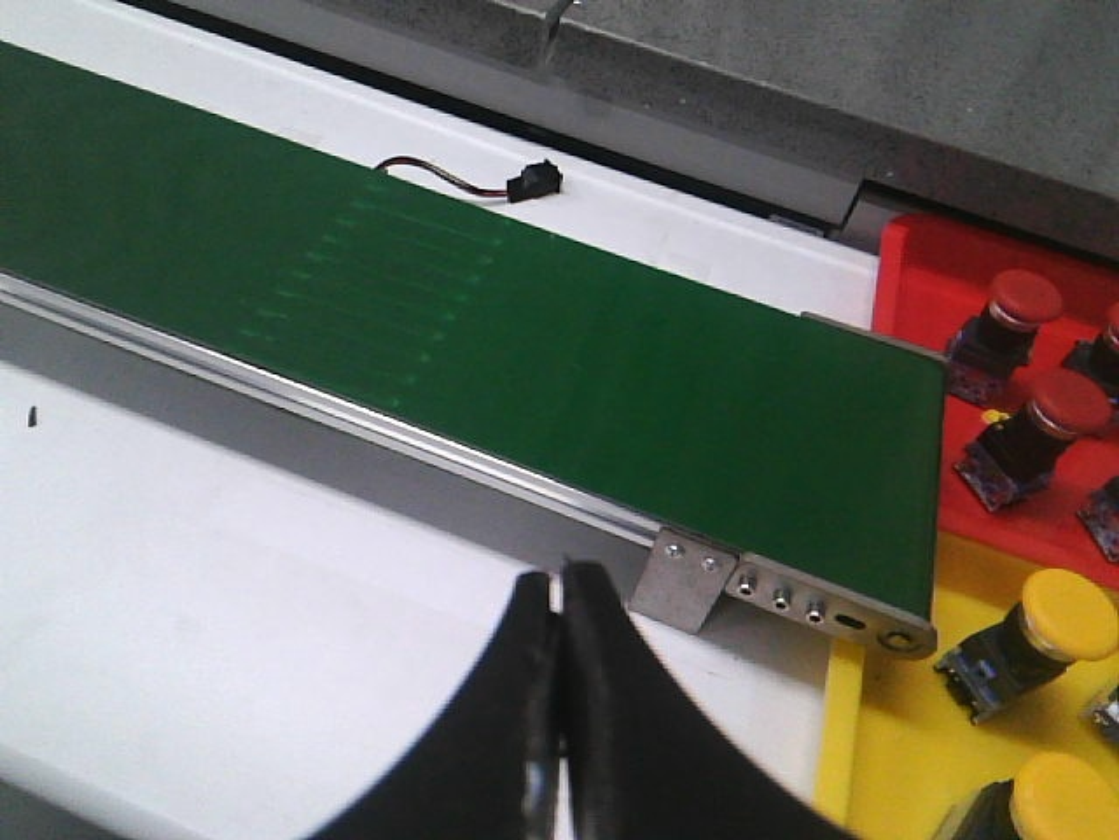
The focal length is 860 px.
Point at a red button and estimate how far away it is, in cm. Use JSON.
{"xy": [1023, 293], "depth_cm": 46.0}
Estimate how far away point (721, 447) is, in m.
0.377
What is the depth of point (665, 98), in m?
0.561
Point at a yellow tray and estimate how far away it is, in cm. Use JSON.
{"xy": [903, 756], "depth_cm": 36.8}
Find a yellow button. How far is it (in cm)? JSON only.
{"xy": [1070, 613], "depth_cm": 33.6}
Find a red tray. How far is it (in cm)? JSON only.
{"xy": [938, 266], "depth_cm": 57.7}
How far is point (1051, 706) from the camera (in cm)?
39.1
